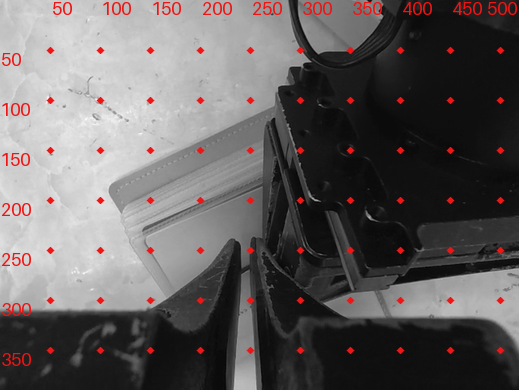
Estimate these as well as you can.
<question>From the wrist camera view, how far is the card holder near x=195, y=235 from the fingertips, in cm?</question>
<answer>2.7</answer>
